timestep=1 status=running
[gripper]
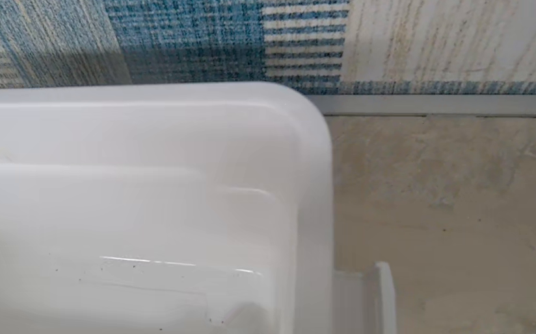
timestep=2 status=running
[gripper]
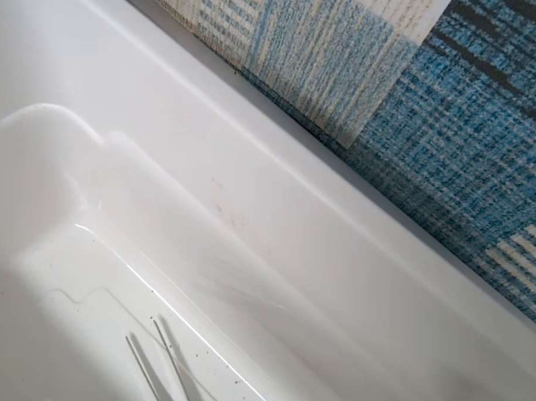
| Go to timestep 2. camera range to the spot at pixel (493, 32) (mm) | 271 |
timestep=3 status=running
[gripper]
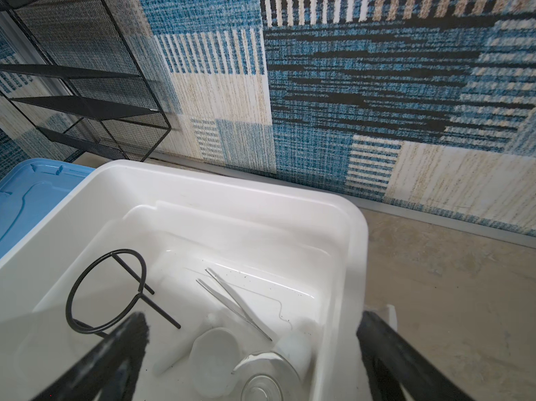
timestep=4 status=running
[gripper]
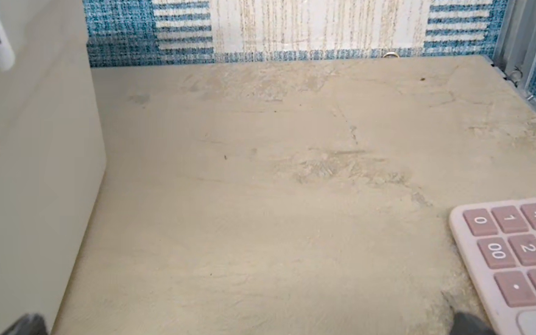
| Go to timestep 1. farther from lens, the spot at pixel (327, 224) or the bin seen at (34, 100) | bin seen at (34, 100) |
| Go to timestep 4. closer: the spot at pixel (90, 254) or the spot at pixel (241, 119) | spot at pixel (90, 254) |
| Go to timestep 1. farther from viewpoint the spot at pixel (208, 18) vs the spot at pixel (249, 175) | spot at pixel (208, 18) |
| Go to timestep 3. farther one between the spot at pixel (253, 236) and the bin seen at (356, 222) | spot at pixel (253, 236) |
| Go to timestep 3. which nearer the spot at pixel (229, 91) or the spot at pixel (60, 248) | spot at pixel (60, 248) |
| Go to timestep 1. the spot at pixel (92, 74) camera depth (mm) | 450 |
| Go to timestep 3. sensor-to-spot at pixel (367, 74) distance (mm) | 311 |
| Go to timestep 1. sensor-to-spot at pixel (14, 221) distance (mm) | 312 |
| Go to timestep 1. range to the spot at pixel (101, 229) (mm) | 309 |
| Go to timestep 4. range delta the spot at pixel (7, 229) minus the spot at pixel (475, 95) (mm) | -226 |
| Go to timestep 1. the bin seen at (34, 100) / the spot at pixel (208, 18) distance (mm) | 209 |
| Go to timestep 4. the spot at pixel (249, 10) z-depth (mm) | 469 |
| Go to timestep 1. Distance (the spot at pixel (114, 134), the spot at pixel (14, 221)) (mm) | 155 |
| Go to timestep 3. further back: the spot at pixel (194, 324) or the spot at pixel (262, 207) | spot at pixel (194, 324) |
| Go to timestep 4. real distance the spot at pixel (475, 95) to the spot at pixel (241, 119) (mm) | 225 |
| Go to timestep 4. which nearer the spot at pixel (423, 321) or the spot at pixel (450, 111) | spot at pixel (423, 321) |
